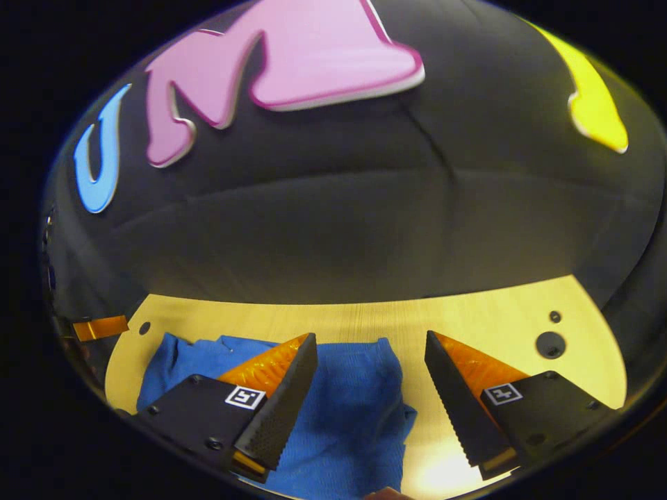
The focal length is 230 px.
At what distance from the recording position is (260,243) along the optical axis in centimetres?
29.2

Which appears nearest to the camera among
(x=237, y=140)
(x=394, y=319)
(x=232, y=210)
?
(x=237, y=140)

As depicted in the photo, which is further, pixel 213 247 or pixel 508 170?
pixel 213 247

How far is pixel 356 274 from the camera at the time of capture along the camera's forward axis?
308 mm

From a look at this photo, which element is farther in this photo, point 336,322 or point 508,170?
point 336,322

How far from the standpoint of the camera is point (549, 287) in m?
0.250

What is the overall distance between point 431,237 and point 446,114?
6.24 inches

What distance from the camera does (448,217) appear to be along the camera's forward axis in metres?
0.219

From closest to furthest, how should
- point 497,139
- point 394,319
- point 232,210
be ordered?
point 497,139, point 232,210, point 394,319

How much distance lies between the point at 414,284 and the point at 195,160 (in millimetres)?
356

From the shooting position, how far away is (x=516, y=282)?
0.905 feet

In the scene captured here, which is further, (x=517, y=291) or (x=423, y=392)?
(x=517, y=291)

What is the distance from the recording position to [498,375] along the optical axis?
66 millimetres

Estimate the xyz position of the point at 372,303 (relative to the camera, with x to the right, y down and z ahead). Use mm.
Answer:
(63, 100, 349)

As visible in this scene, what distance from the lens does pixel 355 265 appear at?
0.296 meters

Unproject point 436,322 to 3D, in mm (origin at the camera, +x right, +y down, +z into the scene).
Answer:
(148, 121, 284)

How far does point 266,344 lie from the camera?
295 millimetres

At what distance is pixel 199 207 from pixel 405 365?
363 mm

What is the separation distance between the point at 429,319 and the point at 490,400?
26.6 centimetres

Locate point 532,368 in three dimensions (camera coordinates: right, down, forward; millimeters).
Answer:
(247, 176, 157)

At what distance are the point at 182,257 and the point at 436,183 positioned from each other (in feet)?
1.394

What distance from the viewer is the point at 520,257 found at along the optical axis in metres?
0.236

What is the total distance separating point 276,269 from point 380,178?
212 mm
